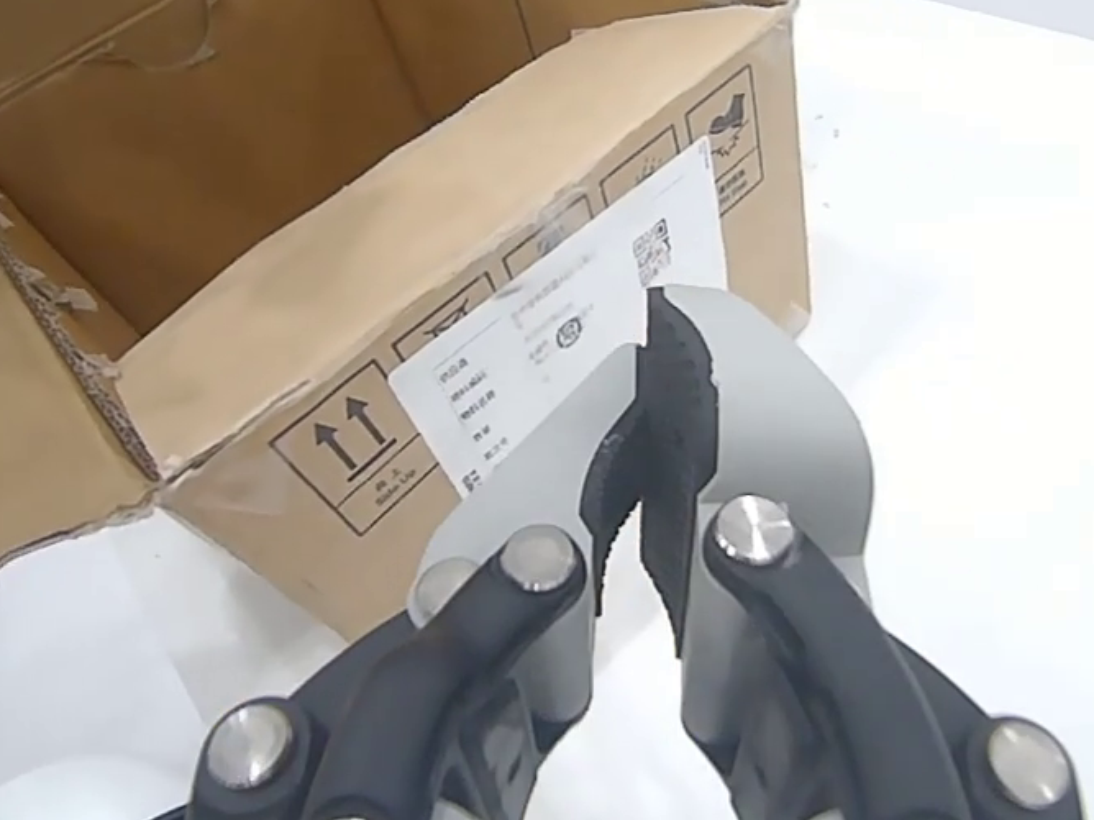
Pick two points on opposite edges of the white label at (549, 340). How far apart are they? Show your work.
Real span: about 12.2 cm
Edge pixels: (422, 437), (719, 212)
Span in the image = sqrt((719 - 422)^2 + (437 - 212)^2) = 373 px
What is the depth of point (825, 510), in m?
0.095
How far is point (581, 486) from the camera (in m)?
0.100
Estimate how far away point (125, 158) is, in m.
0.399
